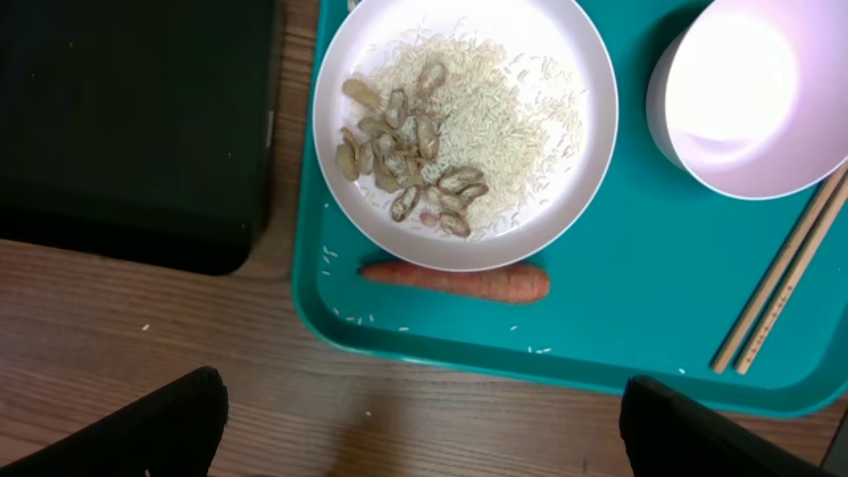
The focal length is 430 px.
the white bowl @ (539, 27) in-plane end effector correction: 2.8 inches right and 2.9 inches up
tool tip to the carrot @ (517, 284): 7.8 inches
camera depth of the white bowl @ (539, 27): 10.3 inches
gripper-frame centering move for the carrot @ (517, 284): 2.4 inches right and 3.1 inches down
